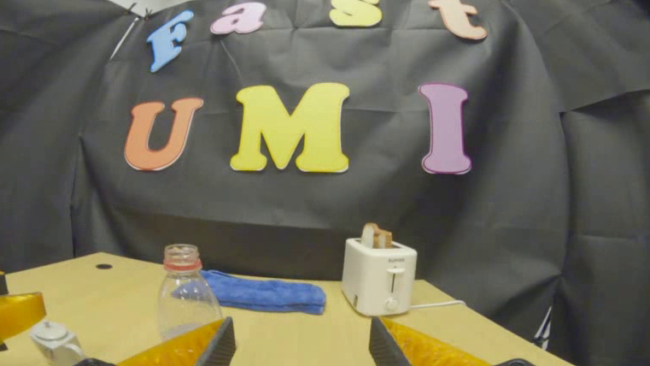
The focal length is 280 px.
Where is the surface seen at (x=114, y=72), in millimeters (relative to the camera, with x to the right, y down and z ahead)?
(-991, -672, 988)

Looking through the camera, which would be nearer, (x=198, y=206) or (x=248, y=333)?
(x=248, y=333)

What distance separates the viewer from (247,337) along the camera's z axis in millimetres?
402

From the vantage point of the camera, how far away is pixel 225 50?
0.915 m

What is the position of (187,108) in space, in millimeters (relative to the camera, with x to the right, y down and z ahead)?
(-481, -323, 899)

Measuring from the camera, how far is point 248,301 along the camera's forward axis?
541 mm

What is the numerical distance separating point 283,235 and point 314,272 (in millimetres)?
156

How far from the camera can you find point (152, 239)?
84.7 cm

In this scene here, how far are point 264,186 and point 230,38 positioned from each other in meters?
0.695

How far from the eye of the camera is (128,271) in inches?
26.35

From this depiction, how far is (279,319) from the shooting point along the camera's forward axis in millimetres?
495

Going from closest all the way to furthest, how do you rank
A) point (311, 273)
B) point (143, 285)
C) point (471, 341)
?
point (471, 341), point (143, 285), point (311, 273)

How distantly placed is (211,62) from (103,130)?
57.9 centimetres

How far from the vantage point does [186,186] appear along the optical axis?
0.853 meters

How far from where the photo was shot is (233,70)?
898mm

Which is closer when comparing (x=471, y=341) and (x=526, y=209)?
(x=471, y=341)

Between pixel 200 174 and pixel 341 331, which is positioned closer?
pixel 341 331

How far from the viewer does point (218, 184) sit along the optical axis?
844mm

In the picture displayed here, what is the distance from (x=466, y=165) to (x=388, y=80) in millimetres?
371

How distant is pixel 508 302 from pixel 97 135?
5.691 ft

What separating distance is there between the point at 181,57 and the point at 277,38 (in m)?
0.412

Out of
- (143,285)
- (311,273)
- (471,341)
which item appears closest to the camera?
(471,341)

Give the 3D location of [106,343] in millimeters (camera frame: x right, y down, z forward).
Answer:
(-342, 272, 266)
